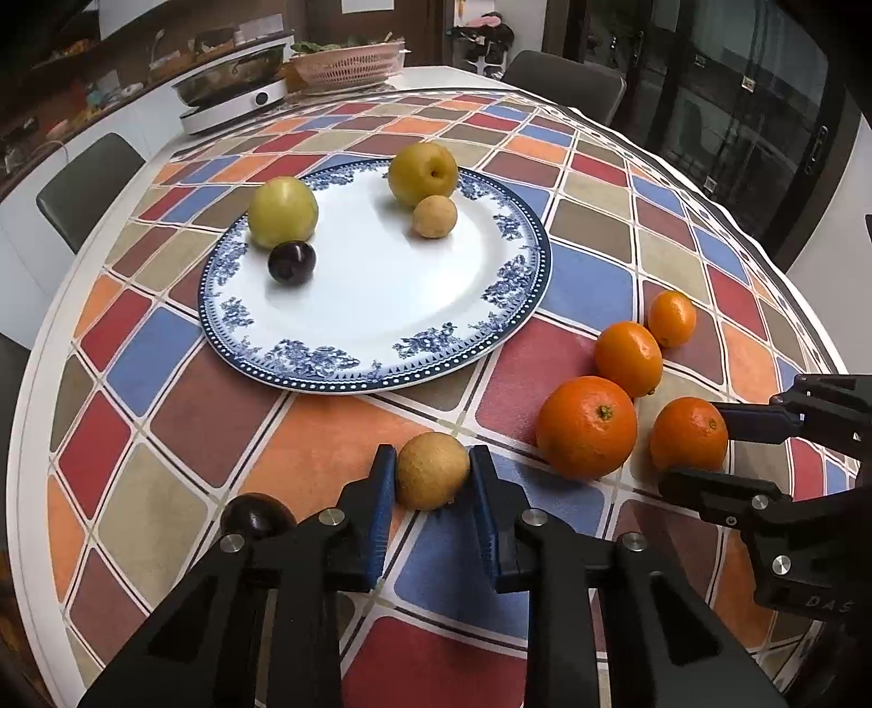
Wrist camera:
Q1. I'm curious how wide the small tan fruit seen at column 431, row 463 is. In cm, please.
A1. 2.4 cm

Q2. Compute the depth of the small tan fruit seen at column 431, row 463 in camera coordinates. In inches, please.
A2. 4.1 in

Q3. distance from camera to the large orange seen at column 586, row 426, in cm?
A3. 10.6 cm

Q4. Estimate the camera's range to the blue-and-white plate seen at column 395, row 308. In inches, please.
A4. 6.6 in

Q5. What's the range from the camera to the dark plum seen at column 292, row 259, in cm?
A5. 16.2 cm

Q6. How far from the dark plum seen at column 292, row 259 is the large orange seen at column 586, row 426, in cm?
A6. 16.0 cm

